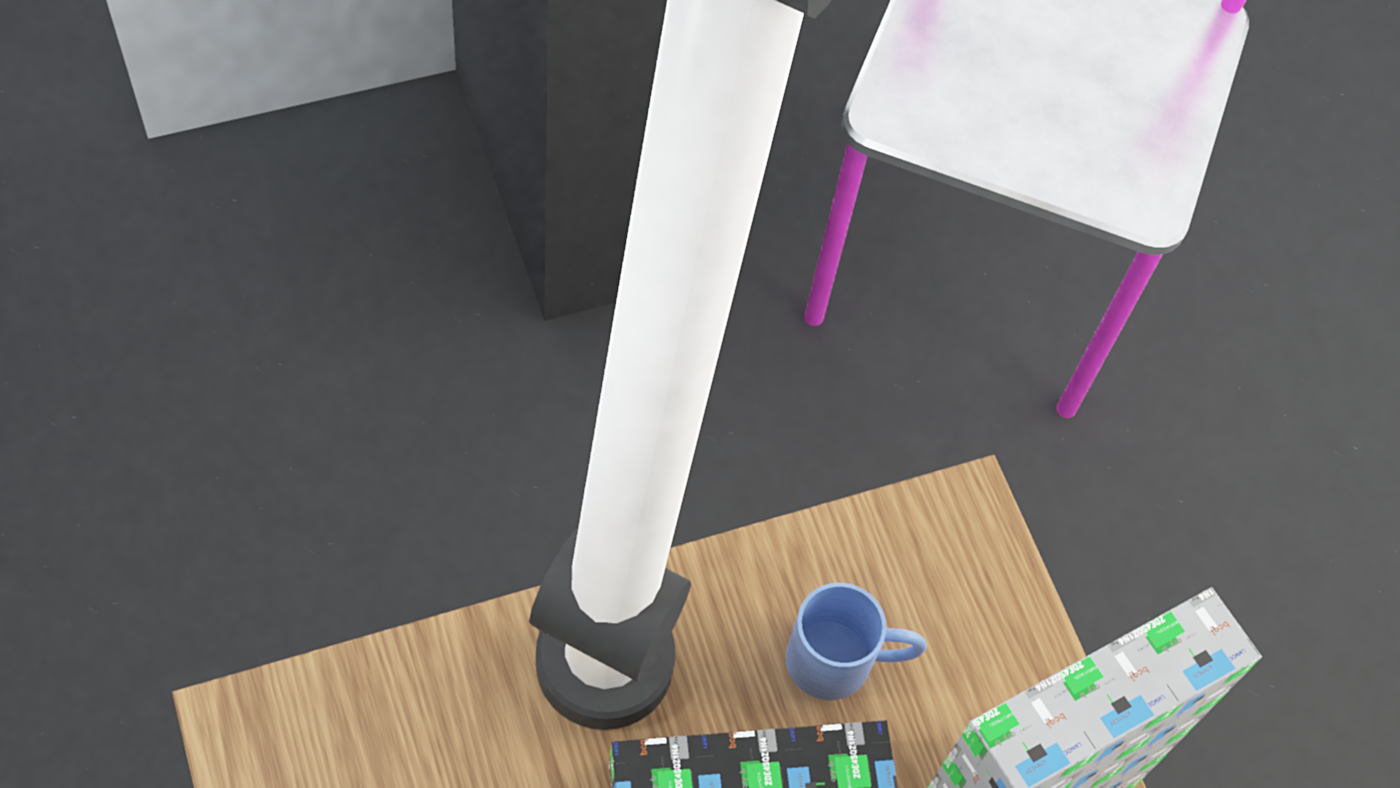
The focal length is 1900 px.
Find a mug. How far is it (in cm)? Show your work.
Position in the image: (842, 638)
Opposite edges: (809, 693), (880, 606)
Size in the image = √((880 − 809)² + (693 − 606)²) = 112 px
Real size ≈ 9.0 cm
Distance from the camera = focal length × real size ÷ size in the image = 1900 × 9.0 ÷ 112 = 152.7 cm
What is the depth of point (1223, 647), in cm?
122.5
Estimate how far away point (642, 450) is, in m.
1.156
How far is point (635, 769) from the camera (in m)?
1.404
